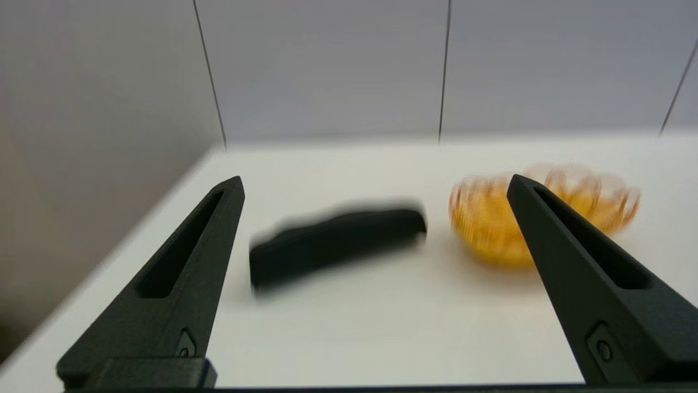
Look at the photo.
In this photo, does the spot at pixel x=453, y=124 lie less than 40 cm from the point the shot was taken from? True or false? false
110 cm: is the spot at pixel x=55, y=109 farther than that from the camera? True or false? false
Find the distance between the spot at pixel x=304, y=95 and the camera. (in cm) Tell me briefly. Roughly 61.2 cm.
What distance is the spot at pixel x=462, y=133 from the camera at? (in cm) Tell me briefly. Close to 65.1 cm.
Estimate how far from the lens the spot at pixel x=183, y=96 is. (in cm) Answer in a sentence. The camera is 60.6 cm from the spot at pixel x=183, y=96.
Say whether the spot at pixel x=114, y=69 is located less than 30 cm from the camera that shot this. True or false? false
